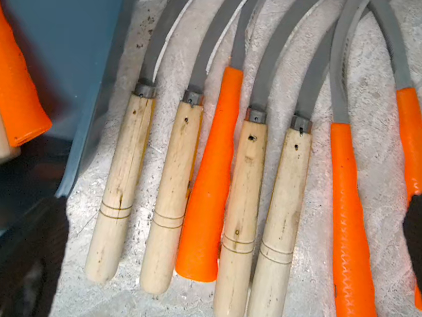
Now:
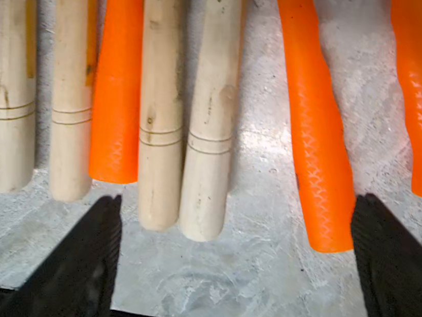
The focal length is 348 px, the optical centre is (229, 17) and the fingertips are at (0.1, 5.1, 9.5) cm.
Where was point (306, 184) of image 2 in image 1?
[342, 294]
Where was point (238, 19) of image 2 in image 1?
[306, 163]
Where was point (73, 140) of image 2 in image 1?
[170, 241]
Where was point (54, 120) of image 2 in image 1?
[157, 223]
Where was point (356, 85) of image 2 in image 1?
[377, 219]
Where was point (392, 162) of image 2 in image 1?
[400, 281]
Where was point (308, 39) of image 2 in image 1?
[351, 184]
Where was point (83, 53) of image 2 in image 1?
[188, 173]
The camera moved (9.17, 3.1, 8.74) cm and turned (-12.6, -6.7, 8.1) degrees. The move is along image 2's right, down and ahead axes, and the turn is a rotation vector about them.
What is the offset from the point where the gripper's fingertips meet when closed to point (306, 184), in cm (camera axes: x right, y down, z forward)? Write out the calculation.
Same point in image 1: (342, 294)
Lens distortion: small
Without the rotation = (342, 294) rotated by (12.6, 6.7, -8.1) degrees = (401, 177)
Parallax in x = 401 - 306 = 95 px
Pixels from centre = 401 - 229 = 172 px
Depth = (focal length * move right - pixels from centre * move ahead) / parallax = (348 * 9.17 - 172 * 8.74) / 95 = (3191.16 - 1503.28) / 95 = 1687.88 / 95 = 17.8 cm
Right of the camera: about 3.9 cm
Down from the camera: about 8.0 cm
Offset = (right, down, depth) - fingertips = (3.9, 8.0, 17.8) - (0.1, 5.1, 9.5) = (3.8, 2.9, 8.3) cm
Between the fingers? no
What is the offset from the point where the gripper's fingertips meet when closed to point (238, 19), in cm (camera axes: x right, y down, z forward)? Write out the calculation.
Same point in image 1: (306, 163)
Lens distortion: small
Without the rotation = (306, 163) rotated by (12.6, 6.7, -8.1) degrees = (358, 69)
Parallax in x = 358 - 238 = 120 px
Pixels from centre = 358 - 229 = 129 px
Depth = (focal length * move right - pixels from centre * move ahead) / parallax = (348 * 9.17 - 129 * 8.74) / 120 = (3191.16 - 1127.46) / 120 = 2063.7 / 120 = 17.2 cm
Right of the camera = (x - centre x) * depth / focal length = (238 - 229) * 17.2 / 348 = 0.4 cm
Down from the camera = (y - centre y) * depth / focal length = (19 - 17) * 17.2 / 348 = 0.1 cm
Offset = (right, down, depth) - fingertips = (0.4, 0.1, 17.2) - (0.1, 5.1, 9.5) = (0.3, -5.0, 7.7) cm
Between the fingers? no
